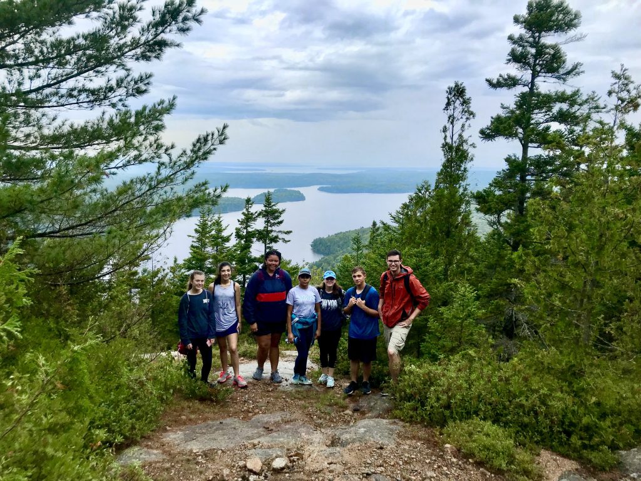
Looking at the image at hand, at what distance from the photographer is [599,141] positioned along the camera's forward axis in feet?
25.9

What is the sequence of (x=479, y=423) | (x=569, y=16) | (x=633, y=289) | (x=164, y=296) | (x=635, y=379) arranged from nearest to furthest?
(x=479, y=423)
(x=635, y=379)
(x=633, y=289)
(x=164, y=296)
(x=569, y=16)

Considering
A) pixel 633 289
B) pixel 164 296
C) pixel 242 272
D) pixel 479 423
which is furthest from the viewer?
pixel 242 272

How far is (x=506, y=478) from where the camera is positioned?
409 centimetres

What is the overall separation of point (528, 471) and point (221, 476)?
10.3 ft

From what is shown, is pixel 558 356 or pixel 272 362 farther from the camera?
pixel 272 362

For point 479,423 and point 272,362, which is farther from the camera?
point 272,362

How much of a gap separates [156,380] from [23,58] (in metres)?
6.48

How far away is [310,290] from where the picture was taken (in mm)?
6781

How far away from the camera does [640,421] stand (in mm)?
4777

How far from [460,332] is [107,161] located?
6215 millimetres

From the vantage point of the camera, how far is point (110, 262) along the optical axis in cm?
670

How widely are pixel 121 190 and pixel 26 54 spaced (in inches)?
145

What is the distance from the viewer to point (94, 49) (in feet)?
25.9

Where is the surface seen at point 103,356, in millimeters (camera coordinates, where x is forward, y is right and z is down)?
(5023, -2729, 1453)

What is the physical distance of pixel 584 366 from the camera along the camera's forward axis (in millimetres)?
5965

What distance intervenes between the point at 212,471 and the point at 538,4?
2300cm

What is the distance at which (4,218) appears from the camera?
193 inches

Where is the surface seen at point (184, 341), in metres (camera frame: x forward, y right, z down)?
(6.09, -2.07, 1.53)

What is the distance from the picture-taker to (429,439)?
484 cm

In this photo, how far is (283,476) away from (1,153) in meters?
5.48

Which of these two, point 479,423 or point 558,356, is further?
point 558,356

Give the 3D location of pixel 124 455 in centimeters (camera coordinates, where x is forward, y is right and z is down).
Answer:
(416, -204, 224)
